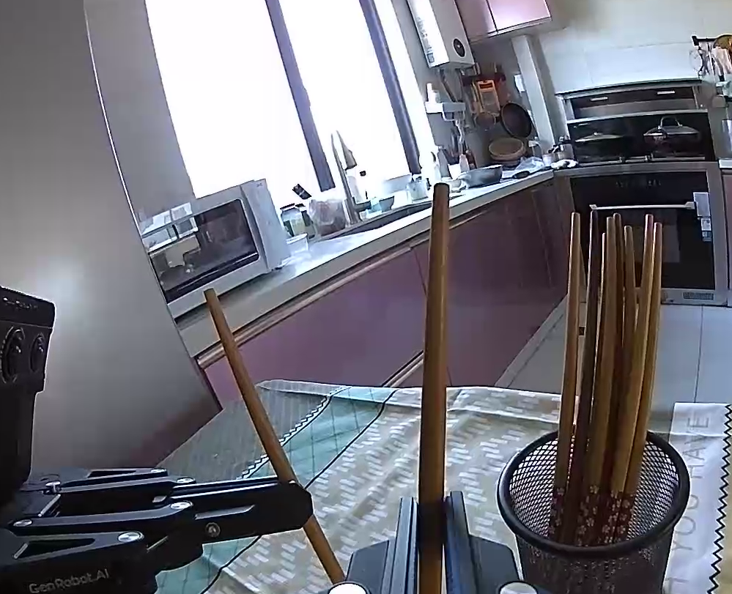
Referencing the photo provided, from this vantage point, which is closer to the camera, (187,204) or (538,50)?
(187,204)

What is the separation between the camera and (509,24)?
2306mm

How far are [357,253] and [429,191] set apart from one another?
1261 millimetres

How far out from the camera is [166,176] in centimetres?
134.9

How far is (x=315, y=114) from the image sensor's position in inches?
79.30

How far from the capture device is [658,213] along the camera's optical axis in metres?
1.943

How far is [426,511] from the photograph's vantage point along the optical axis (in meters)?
0.106

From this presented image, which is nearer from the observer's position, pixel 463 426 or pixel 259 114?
pixel 463 426

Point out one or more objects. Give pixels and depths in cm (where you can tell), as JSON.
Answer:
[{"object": "microwave", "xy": [215, 248], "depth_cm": 106.6}, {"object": "black mesh holder", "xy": [597, 584]}]

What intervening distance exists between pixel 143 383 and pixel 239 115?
138.3 centimetres

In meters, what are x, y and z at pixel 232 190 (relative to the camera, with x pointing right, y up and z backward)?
(-0.332, 0.276, -1.074)

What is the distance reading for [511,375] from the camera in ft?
5.899

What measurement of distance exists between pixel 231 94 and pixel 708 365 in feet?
7.321

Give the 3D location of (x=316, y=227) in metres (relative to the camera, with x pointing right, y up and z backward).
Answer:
(-0.191, 0.272, -1.724)

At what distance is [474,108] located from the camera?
264.7 centimetres

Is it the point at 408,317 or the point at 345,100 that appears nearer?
the point at 408,317

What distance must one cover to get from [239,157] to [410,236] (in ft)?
2.738

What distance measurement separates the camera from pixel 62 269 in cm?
56.3
